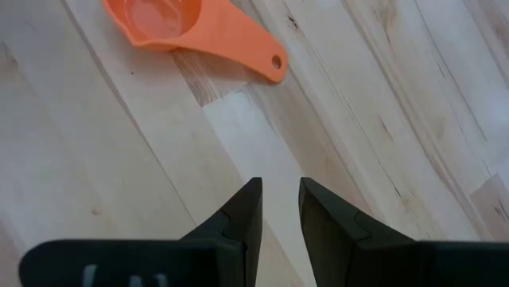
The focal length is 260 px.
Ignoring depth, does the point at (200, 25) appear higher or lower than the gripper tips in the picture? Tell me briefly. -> The point at (200, 25) is higher in the picture.
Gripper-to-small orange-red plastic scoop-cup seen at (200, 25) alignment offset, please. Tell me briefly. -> 4.8 cm to the left and 7.0 cm up.
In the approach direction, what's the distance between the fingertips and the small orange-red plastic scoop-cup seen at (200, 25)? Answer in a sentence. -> That'd be 8.6 cm.
